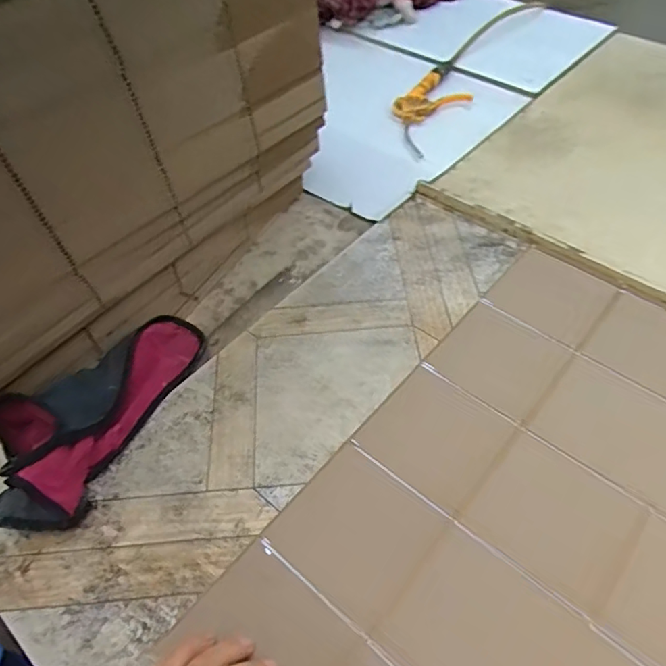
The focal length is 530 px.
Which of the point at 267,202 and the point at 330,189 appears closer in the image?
the point at 267,202

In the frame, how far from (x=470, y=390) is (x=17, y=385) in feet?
1.320

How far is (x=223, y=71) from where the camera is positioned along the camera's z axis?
0.480 meters

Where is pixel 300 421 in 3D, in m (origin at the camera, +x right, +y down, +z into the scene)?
(-0.029, 0.079, 0.471)

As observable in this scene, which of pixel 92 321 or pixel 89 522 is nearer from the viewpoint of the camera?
pixel 89 522

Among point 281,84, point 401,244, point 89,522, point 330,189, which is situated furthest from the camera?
point 330,189

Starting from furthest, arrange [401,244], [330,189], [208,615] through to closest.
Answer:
[330,189] → [401,244] → [208,615]

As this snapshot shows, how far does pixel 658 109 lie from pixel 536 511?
672mm

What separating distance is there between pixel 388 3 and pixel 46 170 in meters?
0.864

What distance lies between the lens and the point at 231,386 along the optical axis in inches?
19.83

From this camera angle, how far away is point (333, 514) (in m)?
0.419

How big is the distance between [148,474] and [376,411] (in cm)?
20.5

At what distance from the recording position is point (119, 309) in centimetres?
51.3

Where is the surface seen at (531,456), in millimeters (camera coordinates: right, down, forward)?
(167, 104, 442)

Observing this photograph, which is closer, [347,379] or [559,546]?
[559,546]

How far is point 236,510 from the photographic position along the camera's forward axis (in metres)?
0.423

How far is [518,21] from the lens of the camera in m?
0.995

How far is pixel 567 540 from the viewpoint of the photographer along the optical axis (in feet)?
1.328

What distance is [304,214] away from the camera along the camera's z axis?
0.680 m

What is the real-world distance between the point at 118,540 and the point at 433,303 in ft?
1.215

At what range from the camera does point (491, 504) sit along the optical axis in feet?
1.379

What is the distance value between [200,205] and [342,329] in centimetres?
19.2

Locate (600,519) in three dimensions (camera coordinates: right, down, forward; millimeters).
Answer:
(209, 146, 411)
